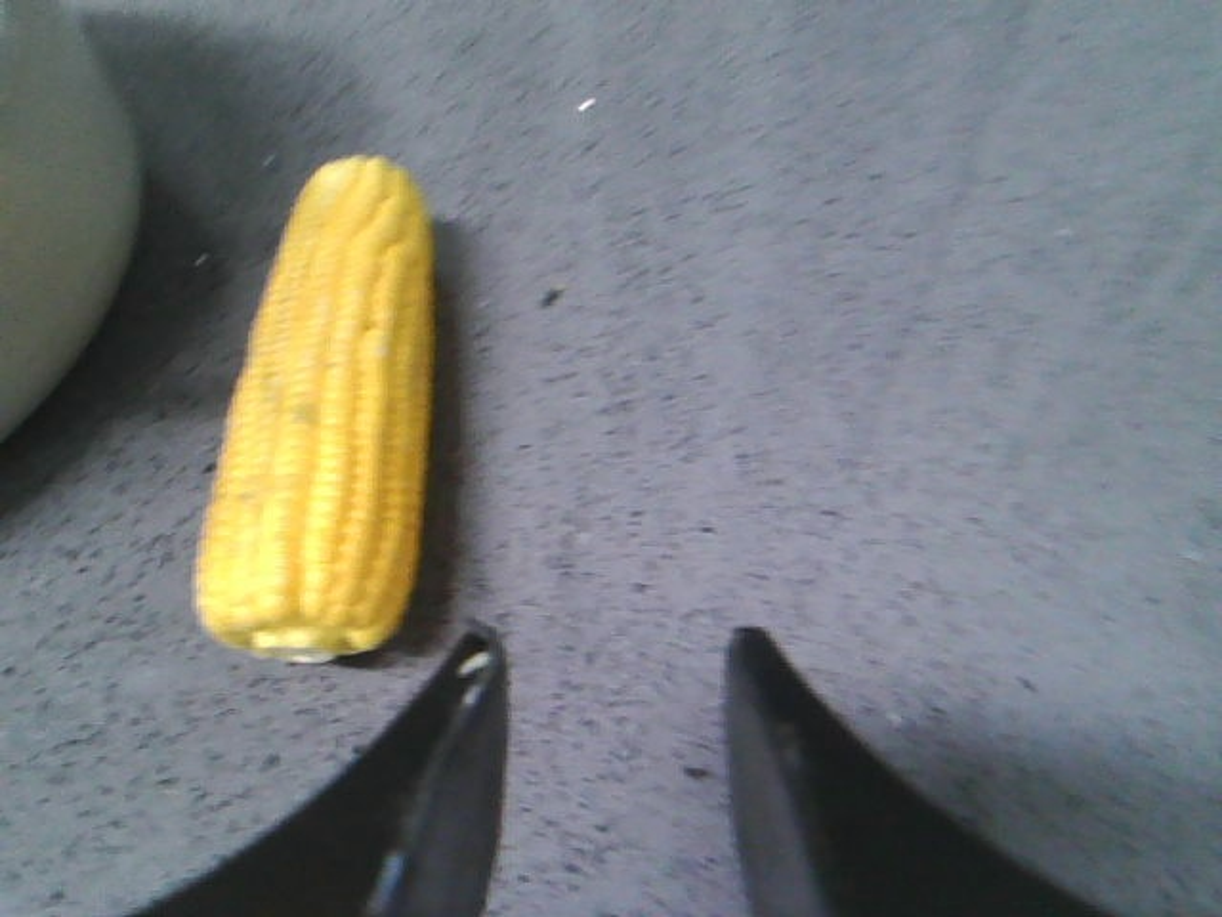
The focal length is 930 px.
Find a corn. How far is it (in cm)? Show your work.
Location: (308, 558)
Edges: (235, 391), (428, 426)
Apparent size = √((428 - 235)² + (426 - 391)²) = 196 px
Actual size ≈ 4.9 cm
Depth = focal length × actual size / apparent size = 930 × 4.9 / 196 = 23.2 cm
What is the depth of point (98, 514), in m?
0.269
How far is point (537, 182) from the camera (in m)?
0.333
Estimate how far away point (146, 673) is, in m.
0.246
